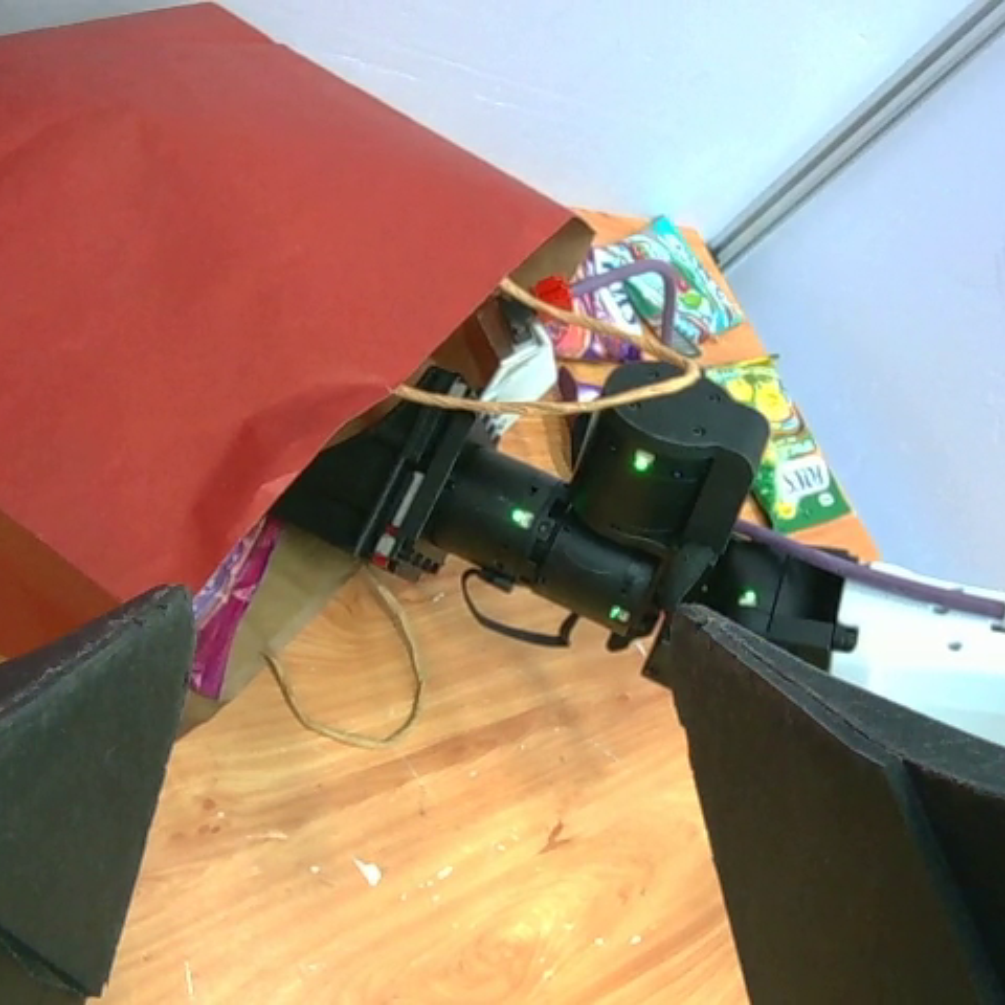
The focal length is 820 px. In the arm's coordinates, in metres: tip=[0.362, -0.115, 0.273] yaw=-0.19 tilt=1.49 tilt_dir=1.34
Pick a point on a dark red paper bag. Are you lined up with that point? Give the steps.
Dark red paper bag: pixel (86, 273)
Spot straight below the gripper: (124, 864)
Error right in the picture ≈ -0.082 m
Error up in the picture ≈ 0.146 m
Picture right, in the arm's axes = (cos(yaw), sin(yaw)) = (cos(-0.19), sin(-0.19)) = (0.982, -0.189)
Picture up, in the arm's axes = (-sin(yaw), cos(yaw)) = (0.189, 0.982)
Move = error right × picture right + error up × picture up = -0.082 × (0.982, -0.189) + 0.146 × (0.189, 0.982) = (-0.053, 0.159) m
Goal = tip + move = (0.362, -0.115) + (-0.053, 0.159) = (0.309, 0.044) m
Length of the move = √((-0.053)² + 0.159²) = 0.168 m
Lined up (within 0.02 m)? 0.168 ≥ 0.02, so no
